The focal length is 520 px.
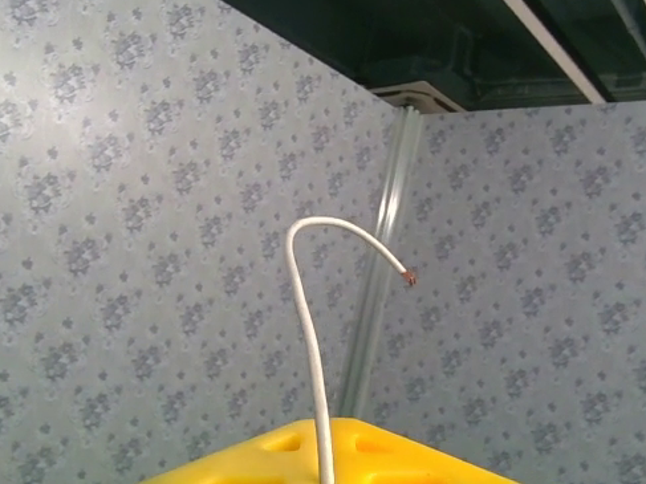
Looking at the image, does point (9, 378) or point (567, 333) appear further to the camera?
point (567, 333)

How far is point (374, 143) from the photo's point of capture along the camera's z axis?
98.7cm

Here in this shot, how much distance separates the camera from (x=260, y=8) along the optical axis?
12.114ft

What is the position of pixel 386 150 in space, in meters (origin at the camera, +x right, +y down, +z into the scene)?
(0.123, -0.177, 1.015)

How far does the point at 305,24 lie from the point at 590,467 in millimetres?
3848

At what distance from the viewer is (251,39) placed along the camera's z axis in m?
0.764

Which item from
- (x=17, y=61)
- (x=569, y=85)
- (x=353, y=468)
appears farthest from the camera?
(x=569, y=85)

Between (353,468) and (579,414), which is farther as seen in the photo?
(579,414)

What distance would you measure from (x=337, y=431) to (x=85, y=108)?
0.625 m

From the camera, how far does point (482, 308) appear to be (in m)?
0.864

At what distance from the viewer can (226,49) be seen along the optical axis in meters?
0.735

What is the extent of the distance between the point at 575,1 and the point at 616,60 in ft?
1.528

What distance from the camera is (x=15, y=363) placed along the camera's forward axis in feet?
1.919

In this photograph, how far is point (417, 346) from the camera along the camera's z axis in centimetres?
93.4

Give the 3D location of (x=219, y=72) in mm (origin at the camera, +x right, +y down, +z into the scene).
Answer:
(-145, -238, 732)

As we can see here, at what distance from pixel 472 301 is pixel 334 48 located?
3.717 meters

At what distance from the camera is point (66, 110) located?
595 mm

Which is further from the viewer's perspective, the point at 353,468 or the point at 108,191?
the point at 108,191

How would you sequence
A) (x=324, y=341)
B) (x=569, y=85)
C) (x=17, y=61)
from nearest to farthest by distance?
1. (x=17, y=61)
2. (x=324, y=341)
3. (x=569, y=85)

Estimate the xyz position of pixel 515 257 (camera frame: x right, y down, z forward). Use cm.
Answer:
(31.0, 2.6, 83.8)

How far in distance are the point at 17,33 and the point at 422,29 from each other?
3895mm

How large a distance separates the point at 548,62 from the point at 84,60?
3.587 m

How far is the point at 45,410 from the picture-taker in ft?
2.016
